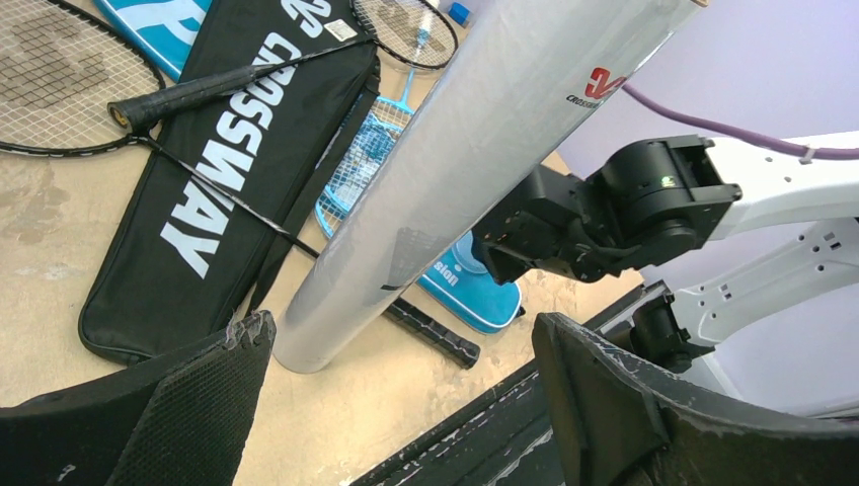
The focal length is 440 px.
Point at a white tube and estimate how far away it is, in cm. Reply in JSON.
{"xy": [514, 95], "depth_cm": 17.0}
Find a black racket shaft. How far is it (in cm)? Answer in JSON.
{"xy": [138, 111], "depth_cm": 40.5}
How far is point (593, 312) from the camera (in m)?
0.69
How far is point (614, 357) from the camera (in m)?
0.10
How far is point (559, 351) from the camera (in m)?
0.14
